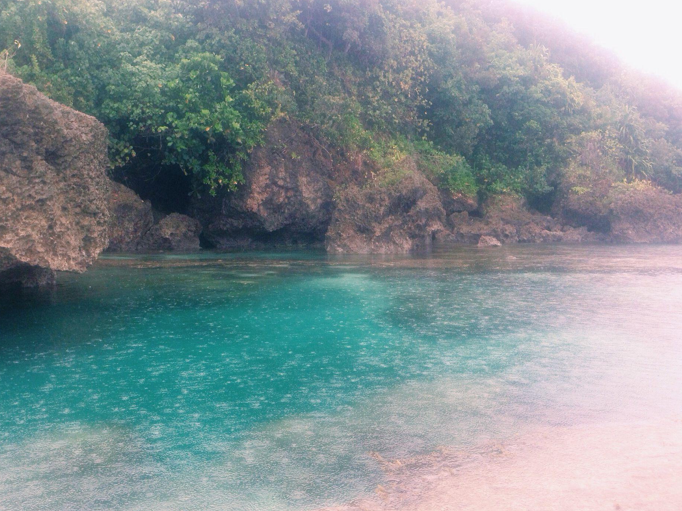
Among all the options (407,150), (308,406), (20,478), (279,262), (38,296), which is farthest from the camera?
(407,150)

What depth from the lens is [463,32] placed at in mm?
28490

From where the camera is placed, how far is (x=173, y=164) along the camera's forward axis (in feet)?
64.3

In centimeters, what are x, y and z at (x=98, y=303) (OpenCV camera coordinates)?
(-400, 79, 944)

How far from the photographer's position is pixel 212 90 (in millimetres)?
17541

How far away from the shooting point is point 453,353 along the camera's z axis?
671 cm

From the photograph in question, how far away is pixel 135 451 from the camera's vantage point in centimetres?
419

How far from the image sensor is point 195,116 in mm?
16823

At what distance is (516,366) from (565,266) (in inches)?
358

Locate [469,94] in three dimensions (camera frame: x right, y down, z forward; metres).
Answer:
(5.86, -7.36, 26.05)

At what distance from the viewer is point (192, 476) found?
383 cm

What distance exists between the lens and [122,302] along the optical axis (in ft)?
31.3

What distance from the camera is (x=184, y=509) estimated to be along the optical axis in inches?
136

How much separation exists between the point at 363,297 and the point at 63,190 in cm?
515

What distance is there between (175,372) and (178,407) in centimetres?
100

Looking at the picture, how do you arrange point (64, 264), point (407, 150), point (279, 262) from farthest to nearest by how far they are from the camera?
point (407, 150) → point (279, 262) → point (64, 264)

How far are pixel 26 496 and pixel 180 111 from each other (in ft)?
49.6

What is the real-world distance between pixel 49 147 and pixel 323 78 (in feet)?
46.1

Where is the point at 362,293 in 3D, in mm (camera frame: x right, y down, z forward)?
(407, 702, 10656)

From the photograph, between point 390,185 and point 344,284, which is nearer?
point 344,284

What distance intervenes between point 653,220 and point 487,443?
23265 mm

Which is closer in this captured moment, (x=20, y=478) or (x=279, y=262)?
(x=20, y=478)

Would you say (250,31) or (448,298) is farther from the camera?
(250,31)
